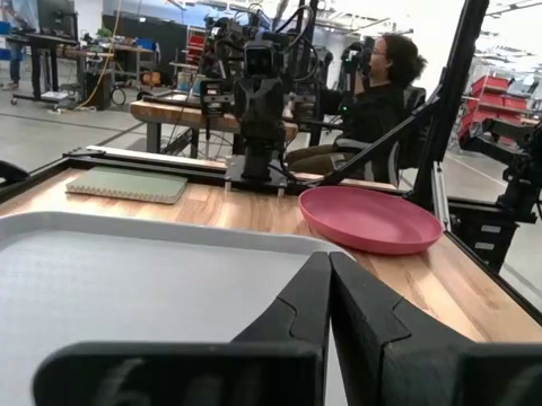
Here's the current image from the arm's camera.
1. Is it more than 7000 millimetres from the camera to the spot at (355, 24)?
no
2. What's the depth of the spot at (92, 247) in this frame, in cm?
47.7 centimetres
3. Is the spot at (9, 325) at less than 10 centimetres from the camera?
no
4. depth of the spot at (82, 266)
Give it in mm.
433 millimetres
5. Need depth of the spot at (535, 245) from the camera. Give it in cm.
313.3 centimetres
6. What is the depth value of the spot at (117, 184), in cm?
67.7 centimetres
